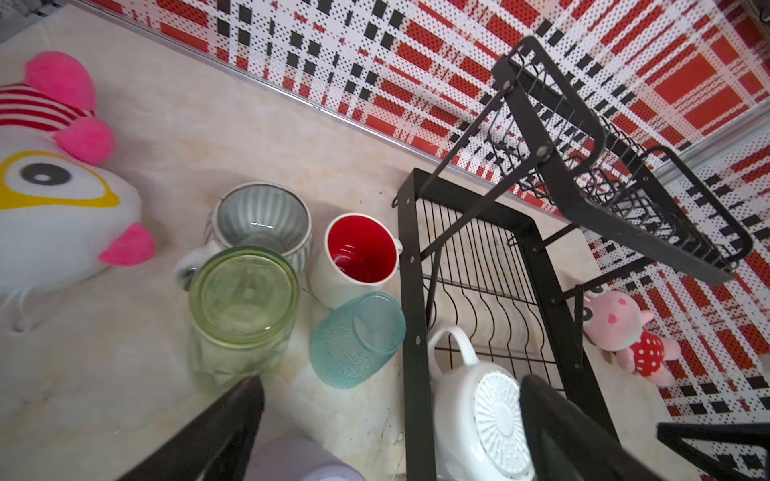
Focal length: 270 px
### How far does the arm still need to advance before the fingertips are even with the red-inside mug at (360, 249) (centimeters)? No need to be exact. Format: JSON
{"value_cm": 24}

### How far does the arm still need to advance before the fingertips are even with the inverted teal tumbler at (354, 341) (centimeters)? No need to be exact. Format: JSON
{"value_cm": 10}

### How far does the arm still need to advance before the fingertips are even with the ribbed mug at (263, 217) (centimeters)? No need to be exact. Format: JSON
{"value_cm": 21}

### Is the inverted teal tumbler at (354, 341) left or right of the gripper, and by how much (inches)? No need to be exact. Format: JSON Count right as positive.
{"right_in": -1}

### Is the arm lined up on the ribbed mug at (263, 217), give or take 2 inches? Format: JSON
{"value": false}

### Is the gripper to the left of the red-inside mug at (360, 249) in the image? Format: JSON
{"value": false}

